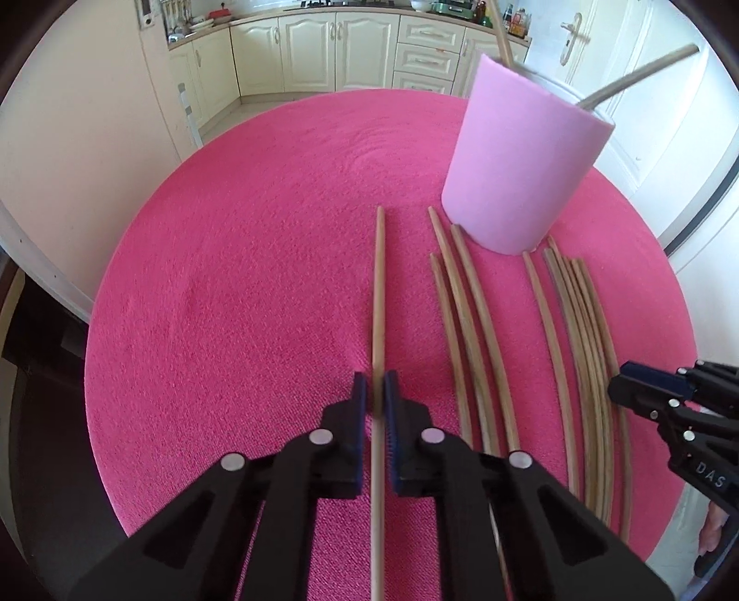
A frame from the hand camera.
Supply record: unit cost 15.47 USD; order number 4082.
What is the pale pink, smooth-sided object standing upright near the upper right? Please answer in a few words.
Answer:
A pink cup.
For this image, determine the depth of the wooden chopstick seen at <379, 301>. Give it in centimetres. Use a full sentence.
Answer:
The wooden chopstick seen at <379, 301> is at a depth of 14.8 cm.
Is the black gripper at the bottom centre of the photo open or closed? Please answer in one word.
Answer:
Closed
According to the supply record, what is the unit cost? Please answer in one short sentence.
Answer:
The unit cost is 15.47 USD.
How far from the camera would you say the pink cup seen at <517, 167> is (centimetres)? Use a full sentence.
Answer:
The distance from the camera to the pink cup seen at <517, 167> is 11.9 cm.
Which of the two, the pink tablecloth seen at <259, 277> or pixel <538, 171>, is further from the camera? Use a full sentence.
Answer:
From the camera's viewpoint, the farther of the pink tablecloth seen at <259, 277> and pixel <538, 171> is the pink tablecloth seen at <259, 277>.
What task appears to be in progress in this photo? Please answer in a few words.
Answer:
Gathering wooden sticks into a cup.
